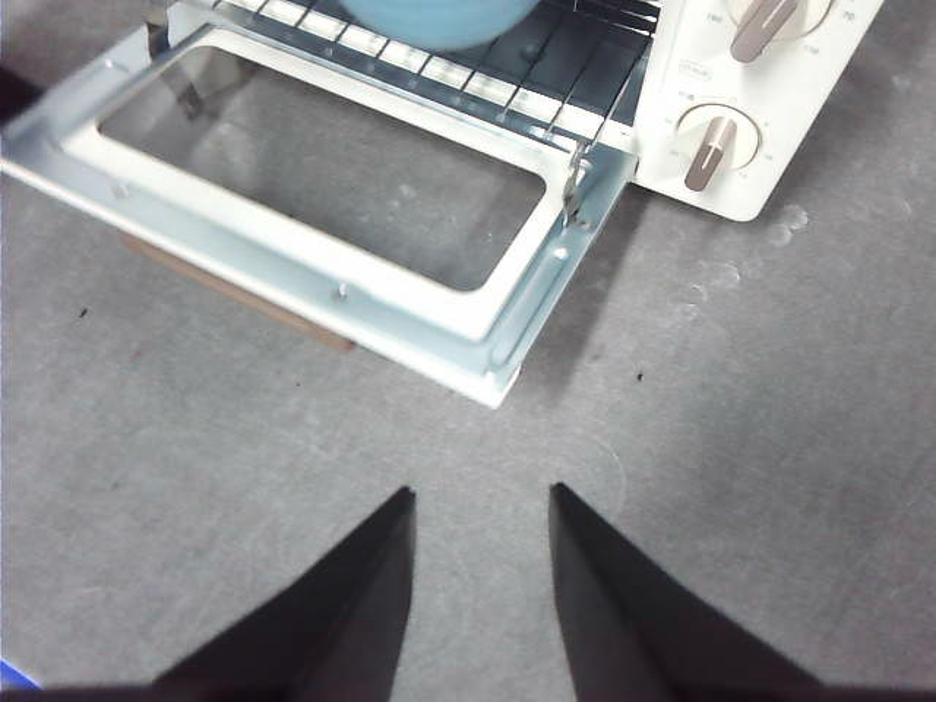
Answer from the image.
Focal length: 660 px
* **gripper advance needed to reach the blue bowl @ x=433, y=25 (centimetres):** 21.3
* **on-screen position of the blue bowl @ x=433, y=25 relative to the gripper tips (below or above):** above
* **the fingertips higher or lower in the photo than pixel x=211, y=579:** higher
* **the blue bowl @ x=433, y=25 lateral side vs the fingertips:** left
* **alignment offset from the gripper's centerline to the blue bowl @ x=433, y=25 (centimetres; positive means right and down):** -2.0, -9.9
